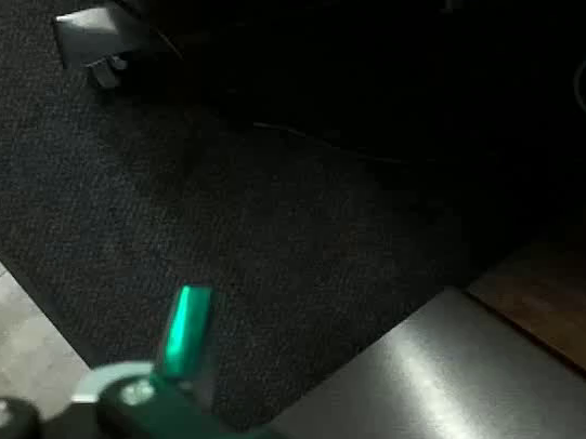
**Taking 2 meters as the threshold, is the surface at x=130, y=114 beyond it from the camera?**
No

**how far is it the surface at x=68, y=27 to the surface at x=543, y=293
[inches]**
About 30.6 inches

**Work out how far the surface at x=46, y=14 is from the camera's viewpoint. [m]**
About 1.235 meters

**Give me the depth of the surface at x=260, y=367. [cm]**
About 131.1 centimeters

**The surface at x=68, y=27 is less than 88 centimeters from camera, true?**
No

